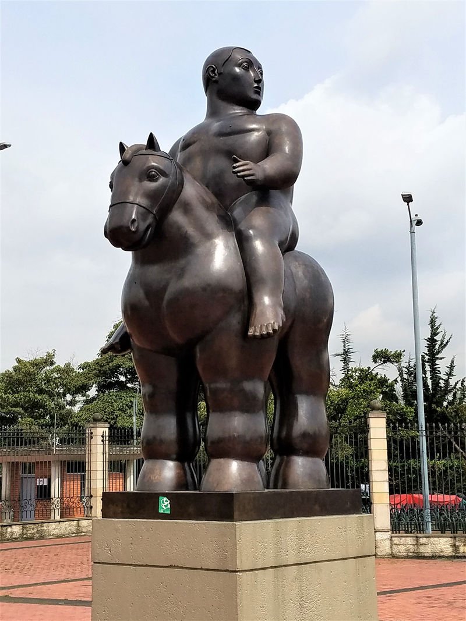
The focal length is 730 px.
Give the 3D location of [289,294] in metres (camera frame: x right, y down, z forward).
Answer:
(0.26, -0.07, 3.32)

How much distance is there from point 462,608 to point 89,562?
673cm

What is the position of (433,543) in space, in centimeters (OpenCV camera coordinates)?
(362, 422, 1326)

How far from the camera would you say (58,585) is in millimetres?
10703

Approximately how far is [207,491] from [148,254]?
1041 mm

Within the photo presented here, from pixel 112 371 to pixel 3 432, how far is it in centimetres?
2115

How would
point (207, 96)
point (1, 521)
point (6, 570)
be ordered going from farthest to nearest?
1. point (1, 521)
2. point (6, 570)
3. point (207, 96)

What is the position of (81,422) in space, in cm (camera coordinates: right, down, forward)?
(-674, 496, 3253)

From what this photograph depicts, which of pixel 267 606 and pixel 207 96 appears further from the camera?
pixel 207 96

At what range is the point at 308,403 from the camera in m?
3.42

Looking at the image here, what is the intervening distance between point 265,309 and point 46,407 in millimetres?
31180

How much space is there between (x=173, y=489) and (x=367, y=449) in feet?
36.2

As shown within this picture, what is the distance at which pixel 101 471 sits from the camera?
16.2m

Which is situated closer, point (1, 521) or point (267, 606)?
point (267, 606)

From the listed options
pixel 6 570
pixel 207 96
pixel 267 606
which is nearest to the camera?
pixel 267 606

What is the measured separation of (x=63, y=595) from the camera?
9797mm

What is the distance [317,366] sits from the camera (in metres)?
3.44

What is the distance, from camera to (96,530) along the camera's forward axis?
3160 millimetres

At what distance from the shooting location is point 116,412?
114 ft

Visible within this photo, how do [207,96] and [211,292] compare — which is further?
[207,96]

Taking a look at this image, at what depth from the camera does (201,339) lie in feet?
10.2

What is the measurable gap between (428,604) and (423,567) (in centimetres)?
344

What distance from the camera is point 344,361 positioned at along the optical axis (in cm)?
3250
